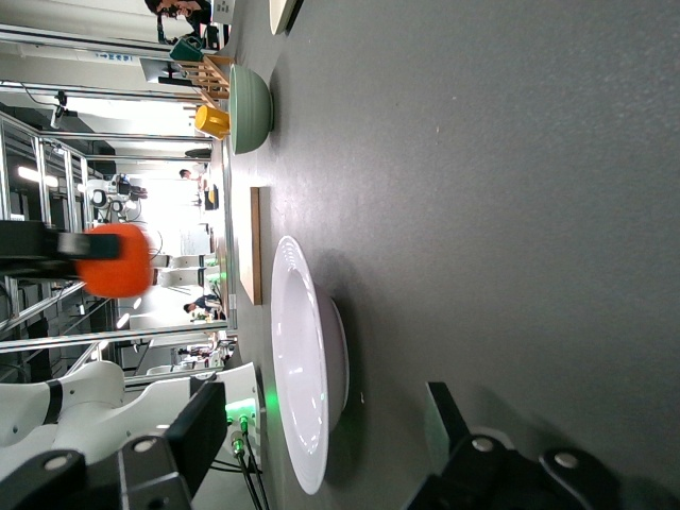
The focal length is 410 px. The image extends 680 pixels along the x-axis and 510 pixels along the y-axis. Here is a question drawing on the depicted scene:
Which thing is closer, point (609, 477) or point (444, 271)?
point (609, 477)

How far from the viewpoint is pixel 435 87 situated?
7.74 inches

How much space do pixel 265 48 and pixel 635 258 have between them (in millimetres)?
684

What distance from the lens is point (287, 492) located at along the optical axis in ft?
2.049

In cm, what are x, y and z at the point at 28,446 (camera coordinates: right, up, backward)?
(-57.9, -35.0, -75.0)

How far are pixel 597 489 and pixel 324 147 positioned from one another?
329 millimetres

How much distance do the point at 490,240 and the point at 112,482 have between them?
14.6 cm

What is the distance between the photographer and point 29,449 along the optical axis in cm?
74.8

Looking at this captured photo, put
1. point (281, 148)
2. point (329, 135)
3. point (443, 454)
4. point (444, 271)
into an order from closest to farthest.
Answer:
point (443, 454)
point (444, 271)
point (329, 135)
point (281, 148)

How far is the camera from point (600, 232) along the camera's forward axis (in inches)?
4.62

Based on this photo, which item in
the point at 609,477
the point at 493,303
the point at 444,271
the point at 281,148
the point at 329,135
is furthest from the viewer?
the point at 281,148

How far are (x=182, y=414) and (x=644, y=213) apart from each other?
5.66 inches

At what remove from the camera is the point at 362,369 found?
0.300 m

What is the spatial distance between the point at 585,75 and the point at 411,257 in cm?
12.2

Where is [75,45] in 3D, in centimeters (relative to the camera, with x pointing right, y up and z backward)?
(-88.3, 69.8, -134.5)

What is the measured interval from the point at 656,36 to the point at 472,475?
11.6 cm

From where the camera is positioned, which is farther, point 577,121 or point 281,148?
point 281,148

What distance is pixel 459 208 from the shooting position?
18.1 centimetres

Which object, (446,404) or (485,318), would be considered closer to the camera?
(446,404)

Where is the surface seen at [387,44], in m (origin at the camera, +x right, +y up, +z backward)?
(0.026, 0.127, -0.244)

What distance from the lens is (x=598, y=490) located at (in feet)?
0.292

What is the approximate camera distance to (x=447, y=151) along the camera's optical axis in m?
0.189

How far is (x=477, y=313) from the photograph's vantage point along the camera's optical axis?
172mm
